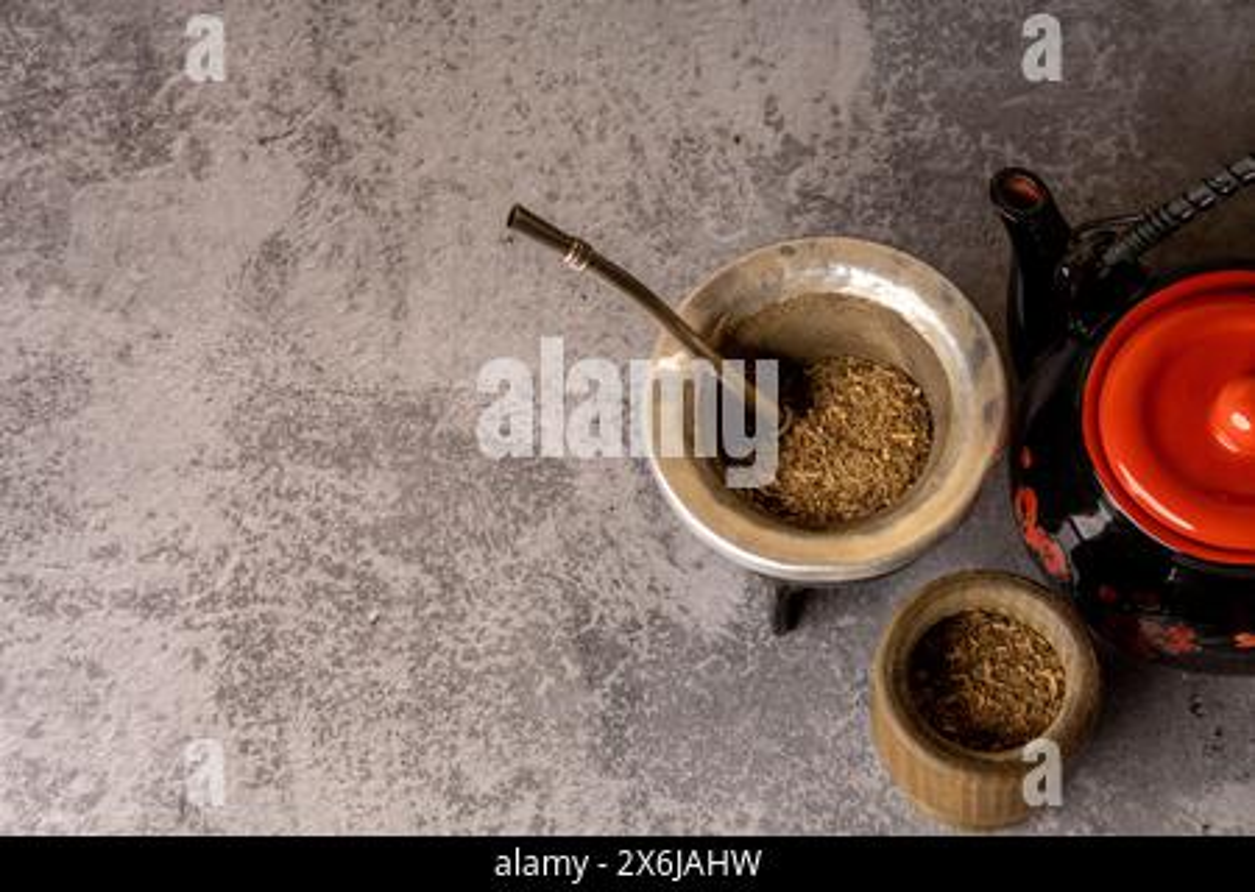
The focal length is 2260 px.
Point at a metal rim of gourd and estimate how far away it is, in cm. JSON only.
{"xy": [874, 330], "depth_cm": 61.6}
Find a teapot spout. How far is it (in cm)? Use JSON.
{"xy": [1033, 266], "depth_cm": 60.9}
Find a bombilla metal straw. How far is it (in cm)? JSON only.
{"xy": [640, 296], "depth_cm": 57.7}
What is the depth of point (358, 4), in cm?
75.2
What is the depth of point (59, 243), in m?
0.745
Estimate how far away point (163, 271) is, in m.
0.738
